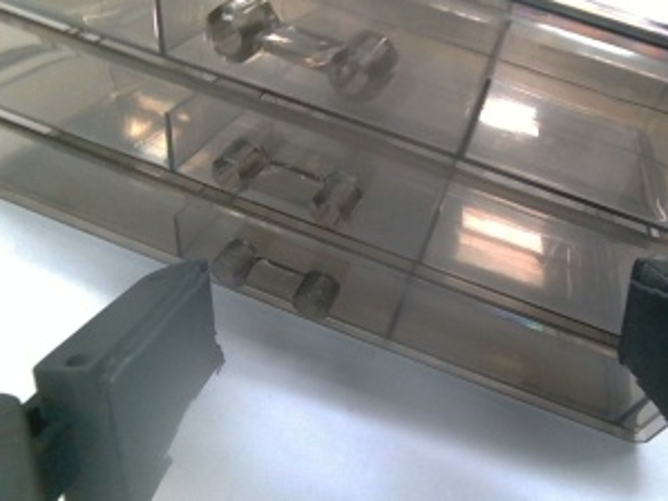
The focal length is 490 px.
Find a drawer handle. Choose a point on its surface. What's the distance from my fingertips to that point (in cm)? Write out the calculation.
Where the fingertips would meet: at (412, 287), depth ≈ 11.2 cm
Drawer handle: at (356, 61), depth ≈ 8.9 cm
Forward = object depth − fingertip depth = 8.9 − 11.2 = -2.3 cm
Right of the fingertips ≈ -1.2 cm
Down from the fingertips ≈ -4.3 cm
Total distance = √(forward² + right² + down²) = √((-2.3)² + (-1.2)² + (-4.3)²) = 5.0 cm
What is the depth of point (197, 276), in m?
0.09
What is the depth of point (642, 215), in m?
0.10
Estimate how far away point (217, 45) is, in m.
0.09
